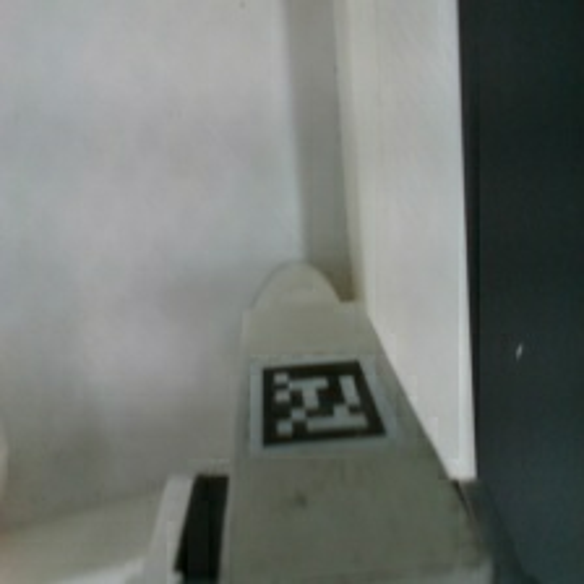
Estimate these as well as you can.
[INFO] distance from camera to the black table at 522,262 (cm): 14
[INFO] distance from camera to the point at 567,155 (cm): 13
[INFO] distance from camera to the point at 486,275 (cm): 14
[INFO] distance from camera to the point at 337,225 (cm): 13
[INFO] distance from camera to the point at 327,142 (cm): 13
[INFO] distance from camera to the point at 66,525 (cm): 14
